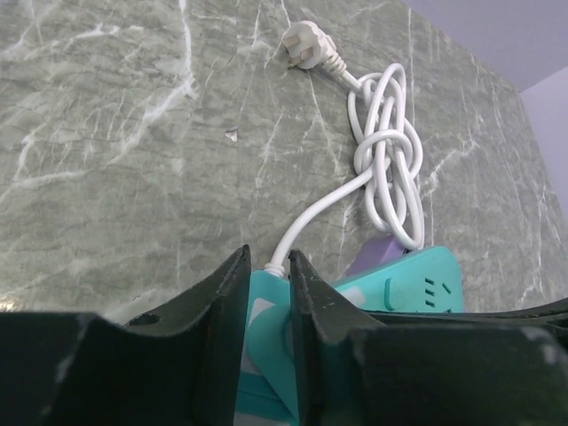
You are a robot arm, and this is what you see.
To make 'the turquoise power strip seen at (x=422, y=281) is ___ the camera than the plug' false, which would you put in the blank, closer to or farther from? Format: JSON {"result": "farther from"}
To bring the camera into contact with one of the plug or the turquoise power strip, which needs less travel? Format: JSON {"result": "the turquoise power strip"}
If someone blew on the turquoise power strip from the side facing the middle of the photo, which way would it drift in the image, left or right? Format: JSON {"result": "right"}
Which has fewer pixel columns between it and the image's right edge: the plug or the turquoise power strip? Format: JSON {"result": "the turquoise power strip"}
